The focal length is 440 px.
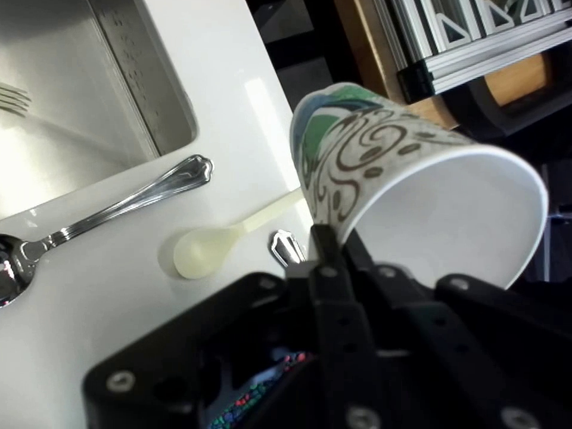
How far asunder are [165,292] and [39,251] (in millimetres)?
93

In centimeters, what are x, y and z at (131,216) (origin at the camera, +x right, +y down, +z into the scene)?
(-11.6, 0.2, 32.0)

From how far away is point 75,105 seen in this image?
0.47 m

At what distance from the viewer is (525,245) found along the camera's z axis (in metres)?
0.18

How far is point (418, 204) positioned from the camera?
0.674 ft

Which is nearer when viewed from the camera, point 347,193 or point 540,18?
point 347,193

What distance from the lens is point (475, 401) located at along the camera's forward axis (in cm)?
7.6

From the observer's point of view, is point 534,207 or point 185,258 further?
point 185,258

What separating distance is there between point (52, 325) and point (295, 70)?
3.796 feet

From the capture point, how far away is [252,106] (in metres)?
0.38

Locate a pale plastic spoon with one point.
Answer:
(207, 251)

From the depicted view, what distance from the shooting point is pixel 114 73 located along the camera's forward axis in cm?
48.6

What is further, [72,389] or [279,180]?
[279,180]

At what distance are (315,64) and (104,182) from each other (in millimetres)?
1151

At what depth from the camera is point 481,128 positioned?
0.52 metres

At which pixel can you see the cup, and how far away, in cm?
(374, 152), 15.8 cm

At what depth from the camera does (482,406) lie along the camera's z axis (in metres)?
0.07

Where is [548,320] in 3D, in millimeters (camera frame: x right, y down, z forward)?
(63, 26, 110)

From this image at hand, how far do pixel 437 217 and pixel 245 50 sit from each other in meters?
0.25
